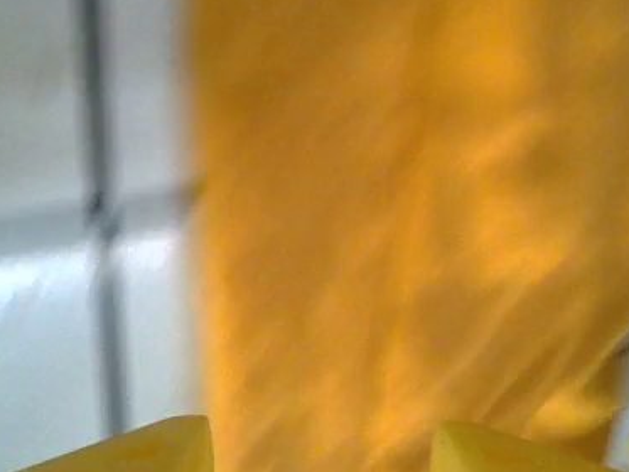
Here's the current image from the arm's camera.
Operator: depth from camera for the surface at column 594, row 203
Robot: 220 mm
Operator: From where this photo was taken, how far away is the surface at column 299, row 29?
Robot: 134 mm
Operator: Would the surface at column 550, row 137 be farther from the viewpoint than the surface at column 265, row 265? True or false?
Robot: true
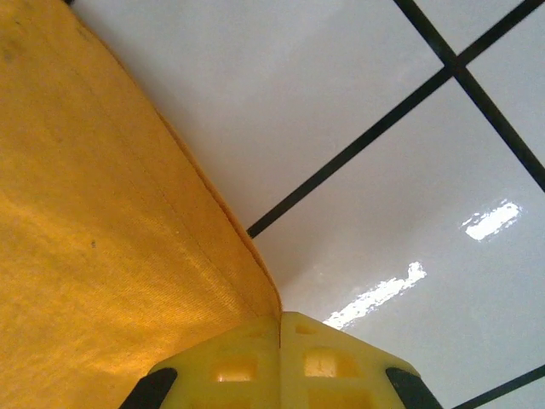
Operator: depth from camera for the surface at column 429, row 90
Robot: 98 mm
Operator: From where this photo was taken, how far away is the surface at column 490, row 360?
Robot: 115 mm
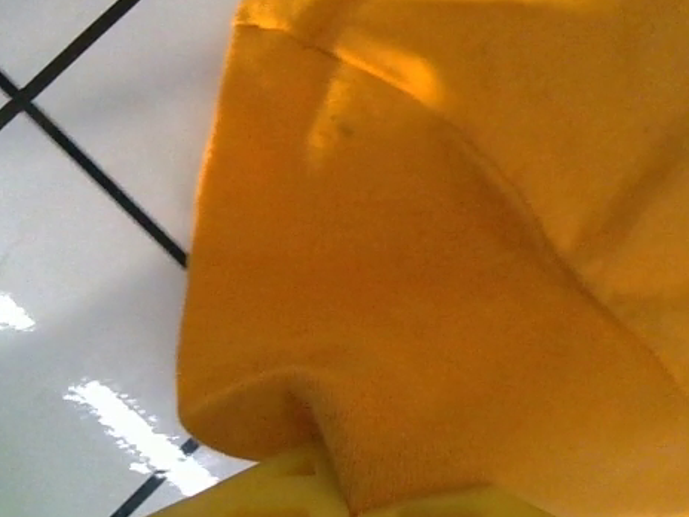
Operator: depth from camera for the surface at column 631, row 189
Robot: 172 mm
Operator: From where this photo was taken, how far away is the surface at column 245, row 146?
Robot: 158 mm
